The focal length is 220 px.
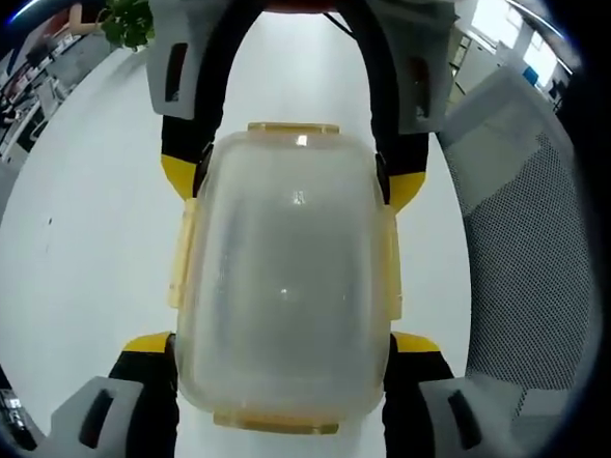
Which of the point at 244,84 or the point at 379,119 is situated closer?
the point at 379,119

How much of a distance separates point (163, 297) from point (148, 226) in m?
0.07

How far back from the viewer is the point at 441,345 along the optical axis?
5.93 inches

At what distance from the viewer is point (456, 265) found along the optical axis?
178 millimetres

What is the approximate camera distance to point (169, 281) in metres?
0.16

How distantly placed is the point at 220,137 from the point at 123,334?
23.3 cm

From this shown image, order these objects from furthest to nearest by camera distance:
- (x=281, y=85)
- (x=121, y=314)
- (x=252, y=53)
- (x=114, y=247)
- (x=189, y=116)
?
1. (x=252, y=53)
2. (x=281, y=85)
3. (x=114, y=247)
4. (x=121, y=314)
5. (x=189, y=116)

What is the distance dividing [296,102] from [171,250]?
0.22 metres

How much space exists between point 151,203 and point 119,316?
122mm

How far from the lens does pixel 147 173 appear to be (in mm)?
200

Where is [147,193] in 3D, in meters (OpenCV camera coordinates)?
(-0.169, -0.040, 0.191)

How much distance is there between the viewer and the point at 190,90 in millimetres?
65

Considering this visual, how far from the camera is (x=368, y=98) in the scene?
0.26 m

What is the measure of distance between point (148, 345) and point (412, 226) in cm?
21.7

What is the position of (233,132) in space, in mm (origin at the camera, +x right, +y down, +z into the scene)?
(-80, -111, 224)

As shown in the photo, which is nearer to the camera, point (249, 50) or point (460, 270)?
point (460, 270)

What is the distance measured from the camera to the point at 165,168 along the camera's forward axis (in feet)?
0.31

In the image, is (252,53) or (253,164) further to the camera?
(252,53)

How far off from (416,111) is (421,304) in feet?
0.51

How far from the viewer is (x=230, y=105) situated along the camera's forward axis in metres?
0.24

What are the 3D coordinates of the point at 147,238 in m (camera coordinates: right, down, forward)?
(-0.152, 0.009, 0.173)

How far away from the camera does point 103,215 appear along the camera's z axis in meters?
0.18

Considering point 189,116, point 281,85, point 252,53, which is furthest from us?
point 252,53
